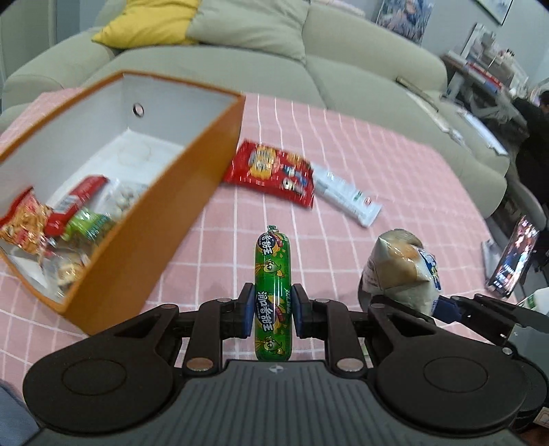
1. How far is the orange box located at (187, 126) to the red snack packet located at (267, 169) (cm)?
13.4 cm.
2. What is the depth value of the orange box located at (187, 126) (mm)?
330 mm.
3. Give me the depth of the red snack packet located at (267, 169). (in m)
0.340 m.
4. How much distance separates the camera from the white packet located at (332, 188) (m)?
0.372 m.
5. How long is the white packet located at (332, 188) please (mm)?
114 mm.
